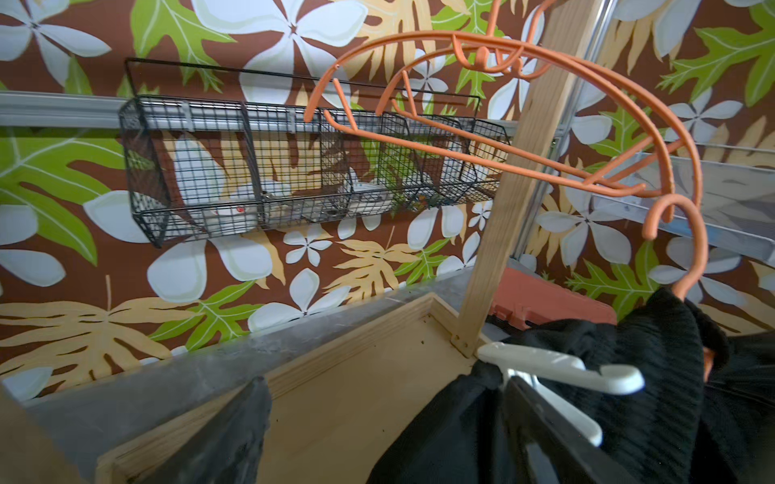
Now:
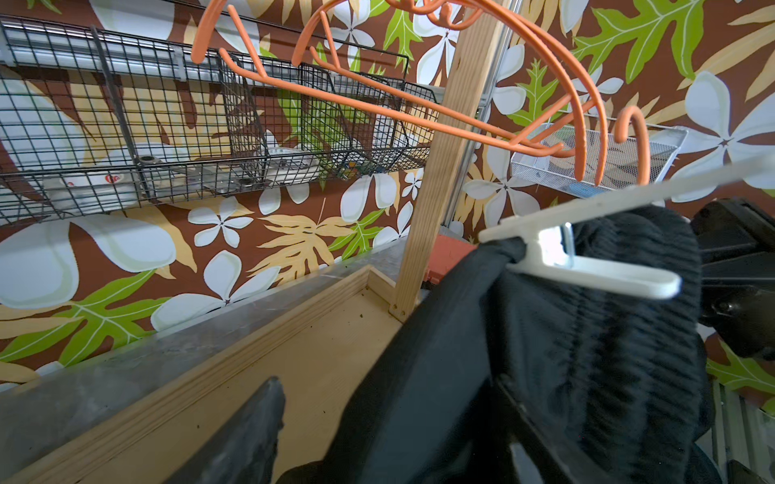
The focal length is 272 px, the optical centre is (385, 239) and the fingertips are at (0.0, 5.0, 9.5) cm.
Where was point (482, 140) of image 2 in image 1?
[553, 180]
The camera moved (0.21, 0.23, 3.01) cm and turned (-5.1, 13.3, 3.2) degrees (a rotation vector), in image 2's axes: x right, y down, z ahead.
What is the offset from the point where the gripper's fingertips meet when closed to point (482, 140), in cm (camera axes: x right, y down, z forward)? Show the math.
Same point in image 1: (553, 180)
Lens distortion: small, but non-square pixels can throw off triangulation
Depth by eye ≈ 25.5 cm
Right of the camera ≈ 9.1 cm
Down from the camera ≈ -8.8 cm
From the fingertips = (right, down, depth) - fingertips = (9.1, -8.8, 25.5) - (0.0, 5.0, 9.5) = (9.1, -13.8, 16.0) cm
Would the fingertips close on that exact spot? no
